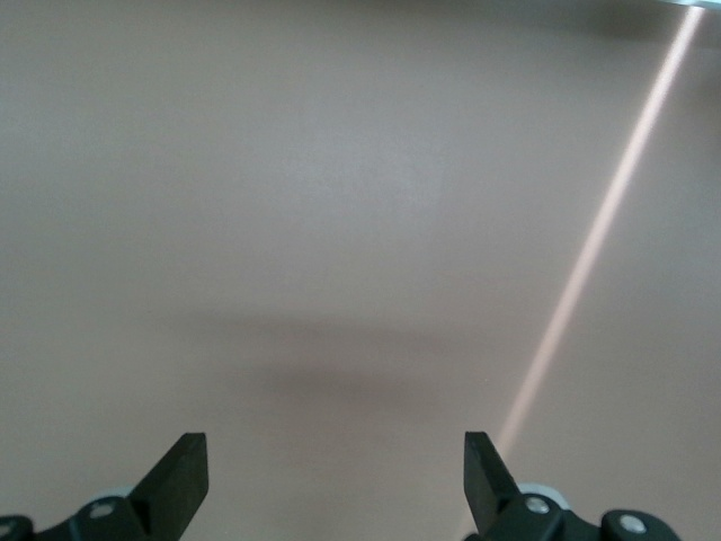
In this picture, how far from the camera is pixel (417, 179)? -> Somewhere near 575 millimeters.
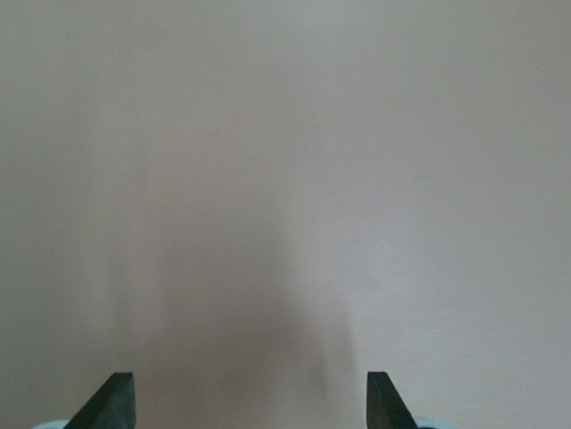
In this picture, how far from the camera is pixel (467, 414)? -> Somewhere near 213 millimeters.
